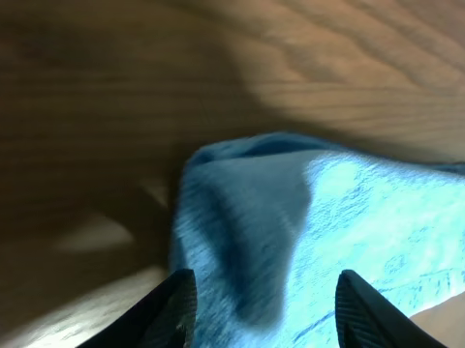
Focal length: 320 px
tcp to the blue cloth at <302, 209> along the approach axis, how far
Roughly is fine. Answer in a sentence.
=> In the gripper's forward direction, the gap from the tips to the blue cloth at <302, 209> measures 0.02 m.
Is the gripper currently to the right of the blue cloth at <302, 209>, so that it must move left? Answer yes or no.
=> no
